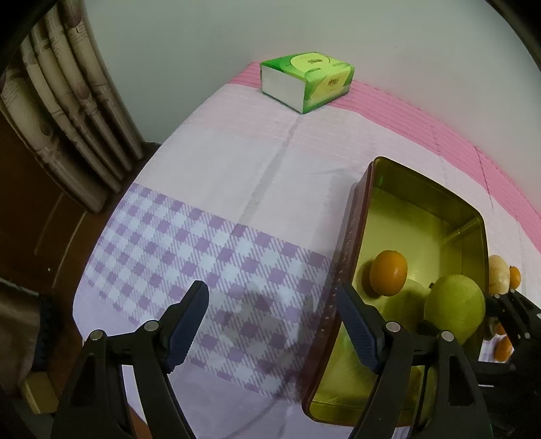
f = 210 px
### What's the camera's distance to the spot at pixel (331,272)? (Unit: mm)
It's roughly 180mm from the lens.

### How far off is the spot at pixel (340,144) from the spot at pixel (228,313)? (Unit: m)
0.238m or so.

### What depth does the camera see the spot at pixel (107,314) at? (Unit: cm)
It's about 15.5cm away.

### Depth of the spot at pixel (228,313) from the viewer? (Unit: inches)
Estimated at 6.5in.

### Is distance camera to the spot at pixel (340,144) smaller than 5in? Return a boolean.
false

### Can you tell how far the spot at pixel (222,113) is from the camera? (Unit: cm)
Roughly 27.1cm.

